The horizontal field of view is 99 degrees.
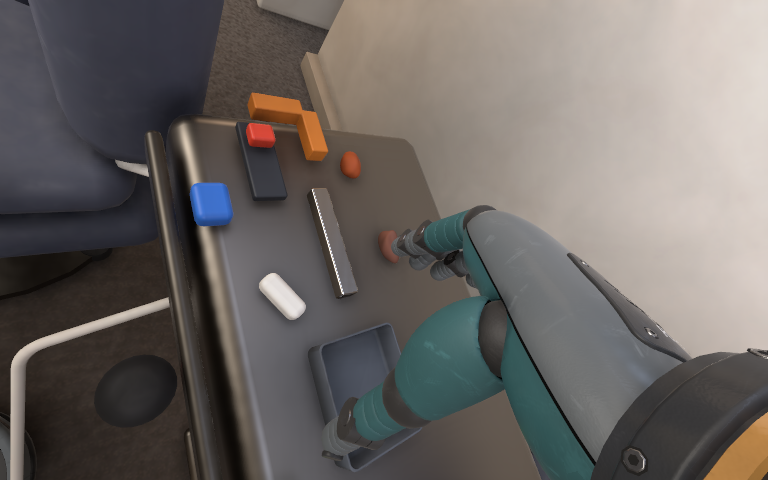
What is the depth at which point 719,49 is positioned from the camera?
76.9cm

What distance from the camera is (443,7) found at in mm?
1363

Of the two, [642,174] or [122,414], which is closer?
[122,414]

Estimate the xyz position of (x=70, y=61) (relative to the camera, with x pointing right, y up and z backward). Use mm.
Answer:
(-422, 240, -441)

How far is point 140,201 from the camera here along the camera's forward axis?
738 mm

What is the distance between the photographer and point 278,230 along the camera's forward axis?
489 mm

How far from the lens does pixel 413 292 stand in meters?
0.588

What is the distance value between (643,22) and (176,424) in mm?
1929

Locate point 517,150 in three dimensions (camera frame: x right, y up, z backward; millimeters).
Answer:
(480, 322, -1178)

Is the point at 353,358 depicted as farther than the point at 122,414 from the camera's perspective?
Yes

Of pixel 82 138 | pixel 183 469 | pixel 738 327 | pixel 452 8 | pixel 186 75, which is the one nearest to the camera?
pixel 186 75

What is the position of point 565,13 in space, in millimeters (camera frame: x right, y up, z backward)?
(560, 699, -1012)

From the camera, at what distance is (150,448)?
1.125 metres

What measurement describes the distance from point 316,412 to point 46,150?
652 millimetres

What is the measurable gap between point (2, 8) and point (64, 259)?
2.737 feet

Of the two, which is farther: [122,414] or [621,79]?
[621,79]

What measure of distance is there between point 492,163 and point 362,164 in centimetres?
78.8

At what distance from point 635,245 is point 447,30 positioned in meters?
1.081

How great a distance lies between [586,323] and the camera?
0.076m

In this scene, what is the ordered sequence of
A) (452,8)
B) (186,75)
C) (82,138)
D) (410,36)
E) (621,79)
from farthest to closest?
(410,36), (452,8), (621,79), (82,138), (186,75)

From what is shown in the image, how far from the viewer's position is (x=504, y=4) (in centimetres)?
116.0

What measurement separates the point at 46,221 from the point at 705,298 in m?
1.498

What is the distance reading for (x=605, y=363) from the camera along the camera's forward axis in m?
0.068
